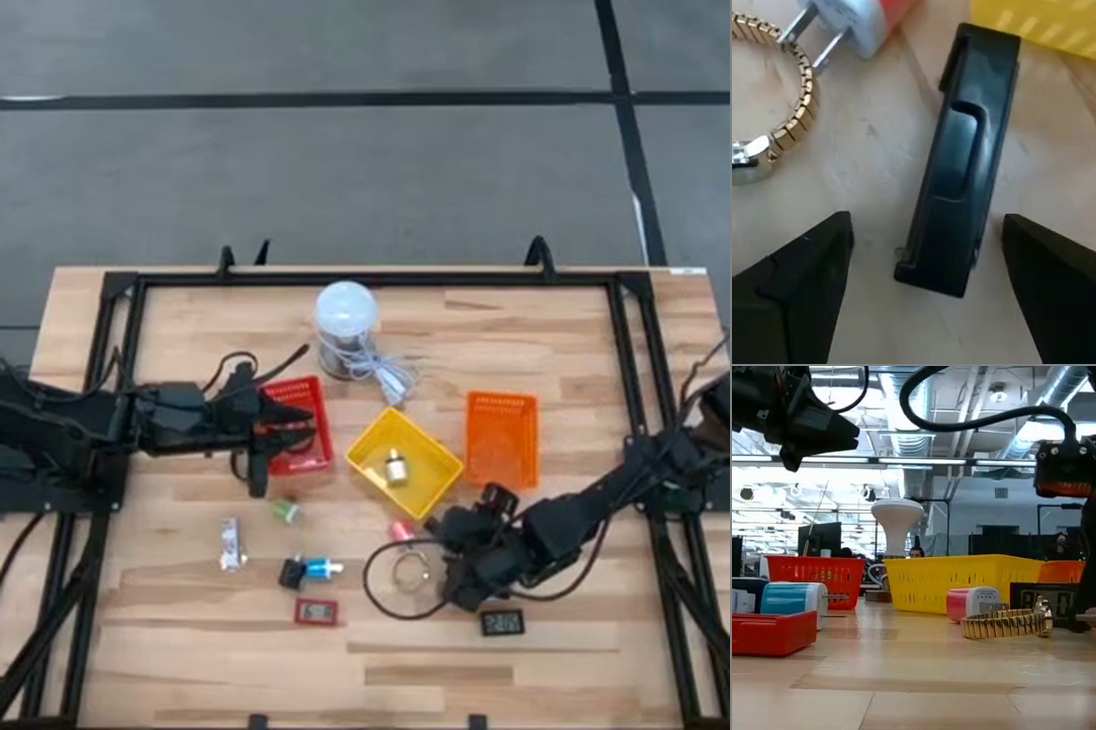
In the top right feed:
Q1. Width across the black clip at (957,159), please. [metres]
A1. Around 0.015 m

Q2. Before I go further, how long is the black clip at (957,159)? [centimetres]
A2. Around 6.1 cm

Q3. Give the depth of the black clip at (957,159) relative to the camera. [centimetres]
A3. Around 7.9 cm

